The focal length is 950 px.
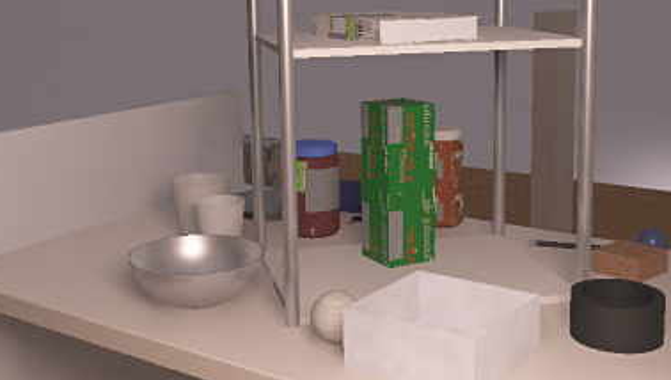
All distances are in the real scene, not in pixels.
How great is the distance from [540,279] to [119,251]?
58.7 cm

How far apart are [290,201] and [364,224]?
0.267m

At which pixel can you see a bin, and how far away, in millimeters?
[437, 350], 912 millimeters

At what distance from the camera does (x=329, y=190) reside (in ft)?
4.619

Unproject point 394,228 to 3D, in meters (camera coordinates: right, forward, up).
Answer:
(0.076, 1.244, -0.049)

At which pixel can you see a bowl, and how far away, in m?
(196, 260), 1.230 m

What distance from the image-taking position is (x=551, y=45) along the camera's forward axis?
1.079 m

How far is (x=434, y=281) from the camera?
3.513 ft

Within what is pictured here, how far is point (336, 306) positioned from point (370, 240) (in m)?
0.289

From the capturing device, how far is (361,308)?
3.249 feet

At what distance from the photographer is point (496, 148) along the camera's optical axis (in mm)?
1368

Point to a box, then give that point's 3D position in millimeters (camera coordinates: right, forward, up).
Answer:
(398,182), at (81, 1233, 11)

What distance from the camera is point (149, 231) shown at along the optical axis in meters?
1.466

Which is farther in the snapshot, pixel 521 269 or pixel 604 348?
pixel 521 269

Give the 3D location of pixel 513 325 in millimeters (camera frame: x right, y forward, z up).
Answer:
(174, 955, -132)

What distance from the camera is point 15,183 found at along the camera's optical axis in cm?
136.5

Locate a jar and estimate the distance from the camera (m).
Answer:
(318,189), 1.399 m

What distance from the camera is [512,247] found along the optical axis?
133.8cm

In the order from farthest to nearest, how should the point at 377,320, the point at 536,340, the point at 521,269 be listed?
1. the point at 521,269
2. the point at 536,340
3. the point at 377,320

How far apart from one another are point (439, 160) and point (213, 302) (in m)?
0.471

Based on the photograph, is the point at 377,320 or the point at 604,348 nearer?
the point at 377,320
